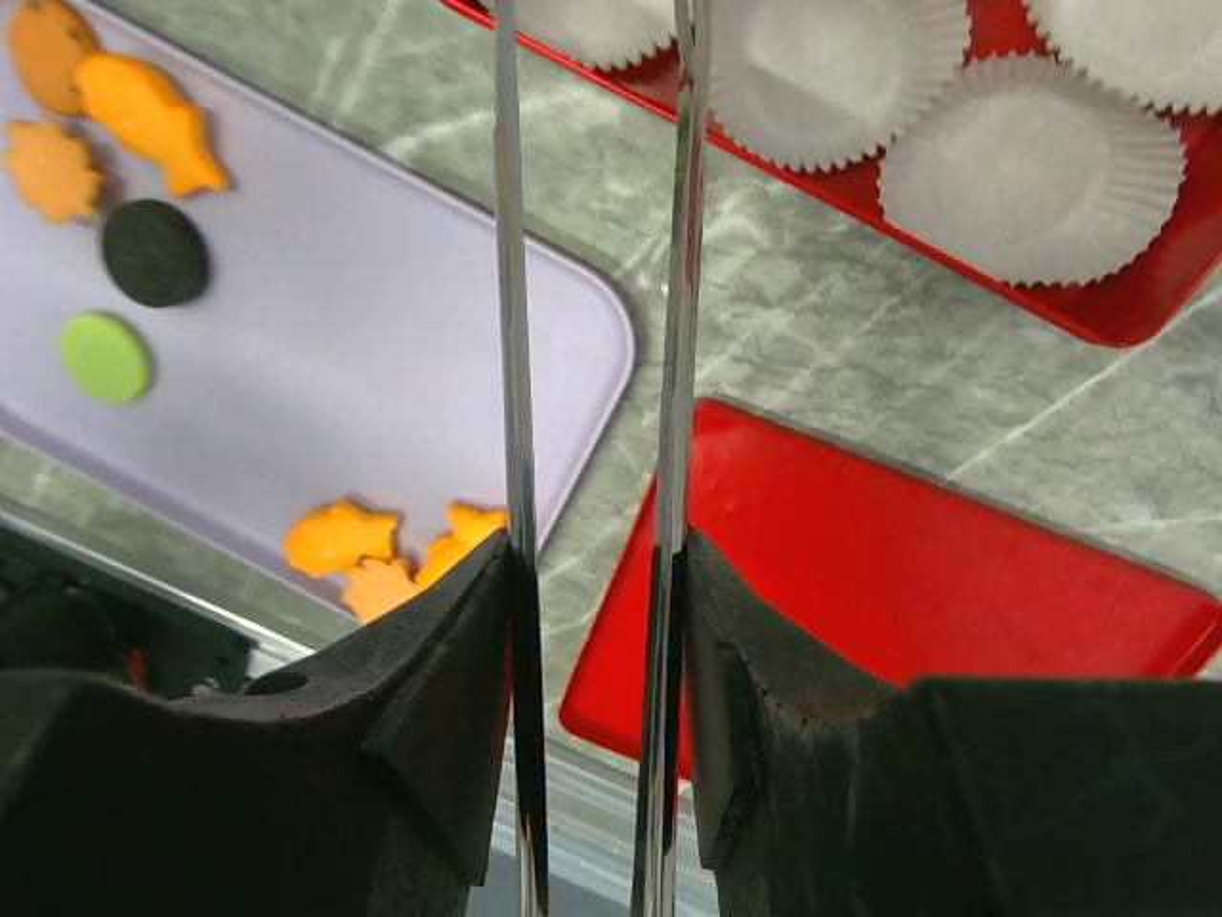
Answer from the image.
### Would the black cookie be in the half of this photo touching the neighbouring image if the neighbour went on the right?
no

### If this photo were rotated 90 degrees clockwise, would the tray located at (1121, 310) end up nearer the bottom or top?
bottom

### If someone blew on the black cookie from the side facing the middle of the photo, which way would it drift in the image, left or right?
left

